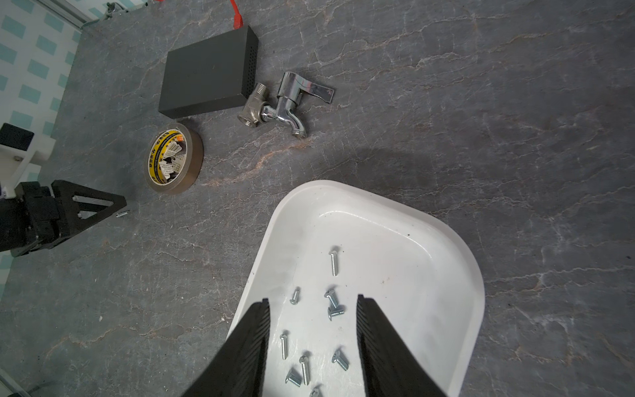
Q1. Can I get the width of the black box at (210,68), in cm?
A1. 10.9 centimeters

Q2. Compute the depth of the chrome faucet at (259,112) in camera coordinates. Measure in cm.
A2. 28.1 centimeters

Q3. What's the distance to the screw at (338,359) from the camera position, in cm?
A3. 21.5 centimeters

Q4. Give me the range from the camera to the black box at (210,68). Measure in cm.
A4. 32.8 centimeters

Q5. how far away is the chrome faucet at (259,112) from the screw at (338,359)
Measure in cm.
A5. 26.9 centimeters

